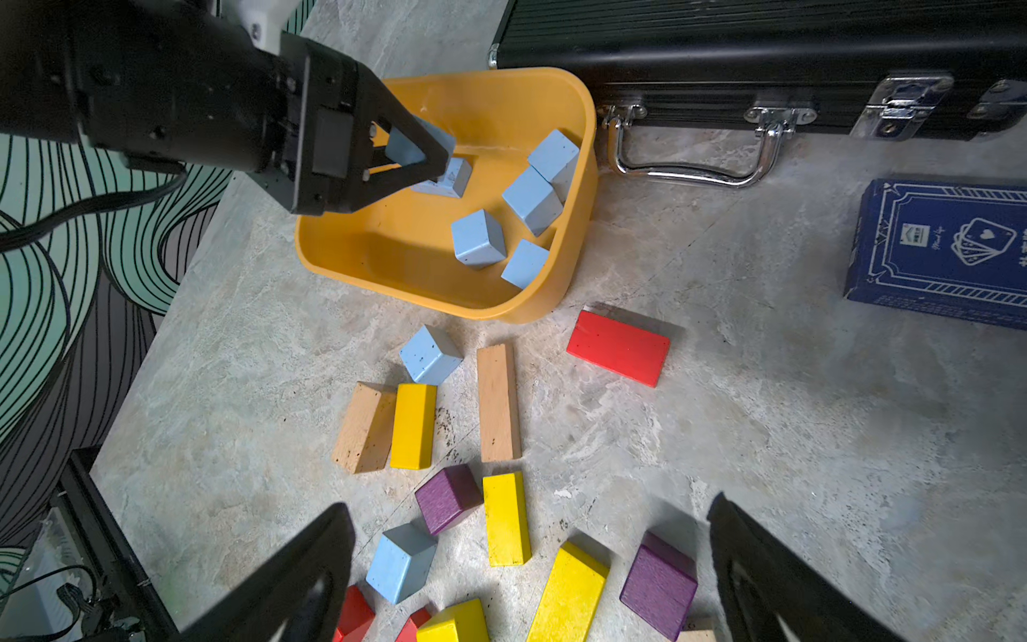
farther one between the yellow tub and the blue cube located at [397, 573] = yellow tub
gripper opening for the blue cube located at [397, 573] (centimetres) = 3.8
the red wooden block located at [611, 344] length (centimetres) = 5.8
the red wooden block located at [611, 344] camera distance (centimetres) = 23.2
